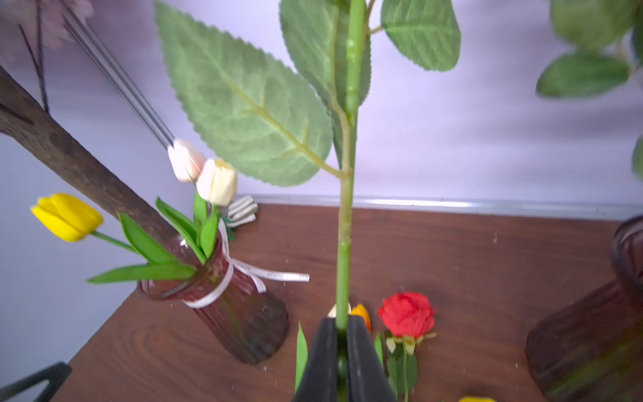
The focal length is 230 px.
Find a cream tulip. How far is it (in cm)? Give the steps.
Position in the image: (219, 176)
Opposite edges: (200, 174), (236, 191)
Span in pixels = √((236 - 200)² + (191 - 174)²) = 40 px
Physical span ≈ 3.8 cm
Distance from the camera = focal length · physical span / span in pixels = 230 · 3.8 / 40 = 21.9 cm
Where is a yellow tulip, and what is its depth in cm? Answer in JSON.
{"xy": [65, 215], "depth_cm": 22.1}
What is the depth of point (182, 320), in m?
0.492
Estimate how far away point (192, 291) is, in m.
0.262
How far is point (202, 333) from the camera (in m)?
0.454
